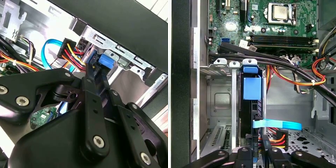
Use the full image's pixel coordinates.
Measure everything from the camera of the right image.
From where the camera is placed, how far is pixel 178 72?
13.9 centimetres

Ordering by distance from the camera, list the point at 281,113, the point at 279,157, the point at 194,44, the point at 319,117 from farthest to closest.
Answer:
the point at 281,113 > the point at 319,117 > the point at 194,44 > the point at 279,157

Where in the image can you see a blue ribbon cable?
[276, 124]

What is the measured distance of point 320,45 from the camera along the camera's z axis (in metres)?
0.323

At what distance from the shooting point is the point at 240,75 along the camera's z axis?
6.66 inches

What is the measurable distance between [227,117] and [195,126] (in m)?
0.167

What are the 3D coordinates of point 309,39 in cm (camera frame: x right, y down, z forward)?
(12.9, -10.0, 31.4)

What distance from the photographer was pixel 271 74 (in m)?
0.251

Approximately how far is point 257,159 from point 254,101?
67mm

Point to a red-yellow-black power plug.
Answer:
(278, 138)

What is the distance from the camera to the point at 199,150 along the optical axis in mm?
148

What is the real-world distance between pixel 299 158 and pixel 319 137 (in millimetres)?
236

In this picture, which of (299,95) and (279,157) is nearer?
(279,157)

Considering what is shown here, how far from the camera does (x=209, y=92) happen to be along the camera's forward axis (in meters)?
0.309

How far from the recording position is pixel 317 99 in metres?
0.278

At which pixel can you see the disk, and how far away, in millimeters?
[251, 105], 167 millimeters

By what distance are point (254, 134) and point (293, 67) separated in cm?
14.5

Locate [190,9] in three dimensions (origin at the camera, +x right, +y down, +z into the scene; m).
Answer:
(-0.064, -0.078, 0.143)

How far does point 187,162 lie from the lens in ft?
0.456

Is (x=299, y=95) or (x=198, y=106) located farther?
(x=299, y=95)
